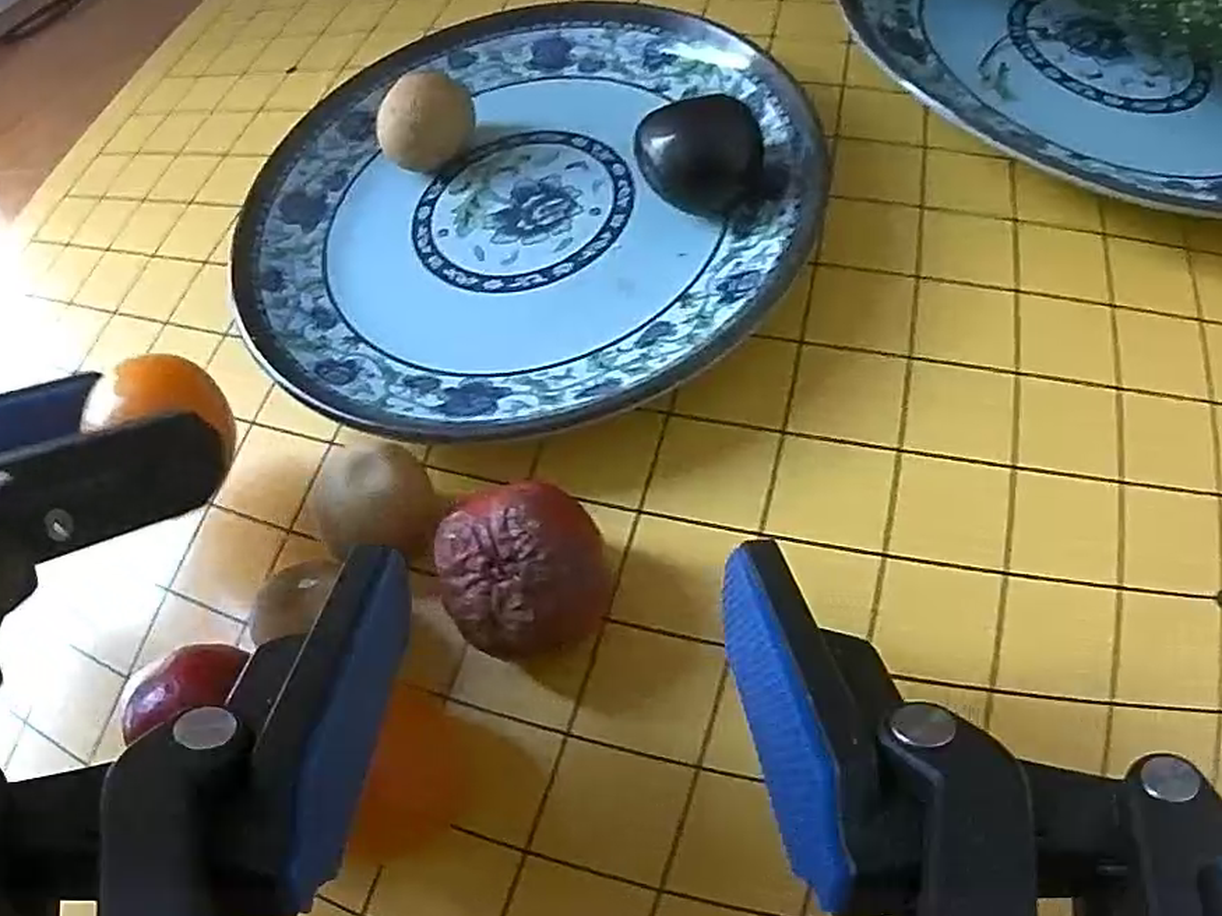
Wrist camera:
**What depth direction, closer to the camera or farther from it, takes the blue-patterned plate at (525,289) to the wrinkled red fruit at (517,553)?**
closer

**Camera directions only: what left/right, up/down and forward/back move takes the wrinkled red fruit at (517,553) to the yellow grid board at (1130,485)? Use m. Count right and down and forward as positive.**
(+0.119, -0.005, +0.010)

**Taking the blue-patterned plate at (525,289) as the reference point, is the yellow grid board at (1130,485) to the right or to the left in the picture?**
right

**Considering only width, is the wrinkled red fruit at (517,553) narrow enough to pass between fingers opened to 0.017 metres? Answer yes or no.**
no

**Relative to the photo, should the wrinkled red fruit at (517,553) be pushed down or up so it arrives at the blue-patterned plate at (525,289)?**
up

